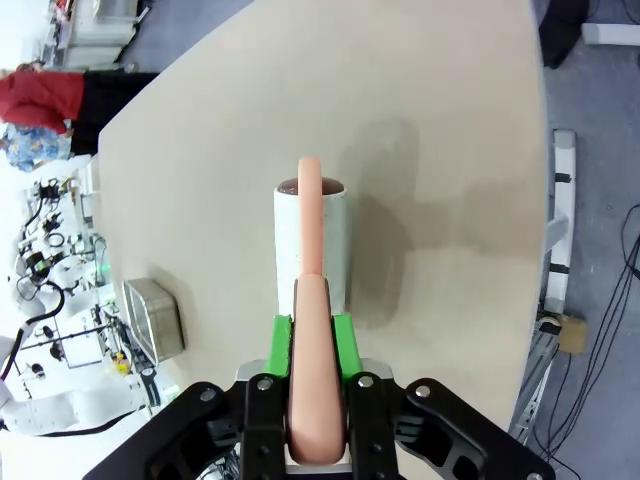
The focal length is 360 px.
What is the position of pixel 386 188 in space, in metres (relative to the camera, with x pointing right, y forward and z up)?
(0.042, 0.230, 0.037)

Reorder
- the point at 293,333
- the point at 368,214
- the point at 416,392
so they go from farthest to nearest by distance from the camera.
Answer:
the point at 368,214 > the point at 293,333 > the point at 416,392

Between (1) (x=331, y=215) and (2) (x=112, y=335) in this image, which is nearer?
(1) (x=331, y=215)

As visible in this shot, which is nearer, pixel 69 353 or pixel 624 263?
pixel 624 263

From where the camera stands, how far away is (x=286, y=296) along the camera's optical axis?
0.21m

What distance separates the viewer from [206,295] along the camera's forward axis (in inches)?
18.43

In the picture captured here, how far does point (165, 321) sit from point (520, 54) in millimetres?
577

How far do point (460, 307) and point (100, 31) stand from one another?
4.73 metres

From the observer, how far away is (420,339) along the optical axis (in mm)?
228

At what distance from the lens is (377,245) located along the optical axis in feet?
0.79

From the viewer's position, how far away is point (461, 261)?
0.20 m

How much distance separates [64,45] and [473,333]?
4912 mm

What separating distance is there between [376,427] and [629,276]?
0.99m

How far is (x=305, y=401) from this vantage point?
10.2 cm

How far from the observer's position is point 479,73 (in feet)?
0.55

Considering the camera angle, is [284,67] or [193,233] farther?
[193,233]

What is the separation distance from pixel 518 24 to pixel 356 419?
0.637 ft

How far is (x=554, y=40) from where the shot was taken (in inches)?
25.93

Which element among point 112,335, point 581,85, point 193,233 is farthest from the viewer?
point 112,335

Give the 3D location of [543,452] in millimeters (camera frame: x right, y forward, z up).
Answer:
(731, 897, -679)

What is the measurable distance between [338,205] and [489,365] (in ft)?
0.43

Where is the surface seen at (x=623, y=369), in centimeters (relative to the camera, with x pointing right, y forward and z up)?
(84.2, 71.4, -34.4)

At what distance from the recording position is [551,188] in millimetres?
809
